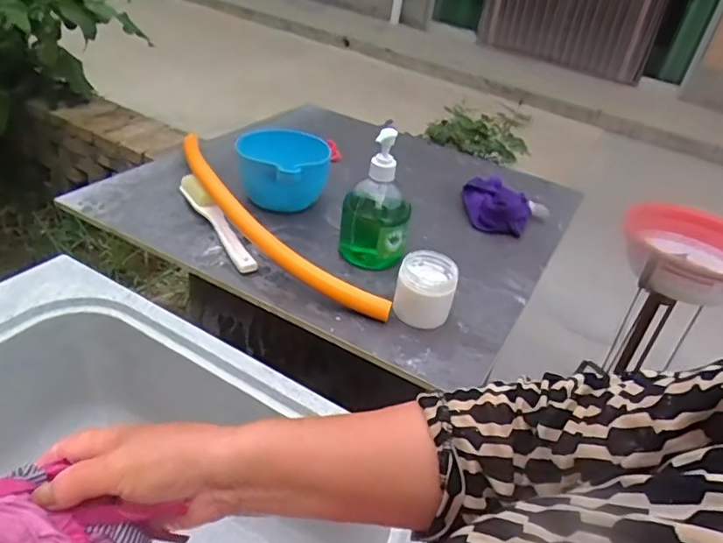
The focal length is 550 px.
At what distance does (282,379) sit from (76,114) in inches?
78.85

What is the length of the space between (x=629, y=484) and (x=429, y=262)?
42.6 cm

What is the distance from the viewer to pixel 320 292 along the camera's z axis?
63.4 cm

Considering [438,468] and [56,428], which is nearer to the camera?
[438,468]

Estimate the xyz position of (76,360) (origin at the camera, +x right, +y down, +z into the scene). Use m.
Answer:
(-0.345, 0.108, 0.669)

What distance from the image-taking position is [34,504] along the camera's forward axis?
0.304 m

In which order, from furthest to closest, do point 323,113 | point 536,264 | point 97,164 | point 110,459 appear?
point 97,164 → point 323,113 → point 536,264 → point 110,459

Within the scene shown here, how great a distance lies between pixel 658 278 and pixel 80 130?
6.661 ft

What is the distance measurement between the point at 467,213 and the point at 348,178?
0.726 feet

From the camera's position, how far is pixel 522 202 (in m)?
0.869

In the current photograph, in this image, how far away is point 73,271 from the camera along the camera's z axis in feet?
2.259

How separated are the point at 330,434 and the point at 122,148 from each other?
1939 millimetres

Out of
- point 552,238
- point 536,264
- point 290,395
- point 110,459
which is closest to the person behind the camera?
point 110,459

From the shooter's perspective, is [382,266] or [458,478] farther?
[382,266]

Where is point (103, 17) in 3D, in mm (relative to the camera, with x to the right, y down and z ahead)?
(-959, -946, 2054)

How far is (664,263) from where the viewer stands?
56.54 inches

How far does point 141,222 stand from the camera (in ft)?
2.386

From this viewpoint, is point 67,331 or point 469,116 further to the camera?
point 469,116

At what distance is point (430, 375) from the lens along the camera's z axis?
0.558 meters

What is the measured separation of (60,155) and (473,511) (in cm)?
244.1

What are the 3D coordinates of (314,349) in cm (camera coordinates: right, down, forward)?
(-6.0, 9.9, 70.8)

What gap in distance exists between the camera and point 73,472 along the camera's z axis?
30.9 cm

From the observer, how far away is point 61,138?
218.8 centimetres
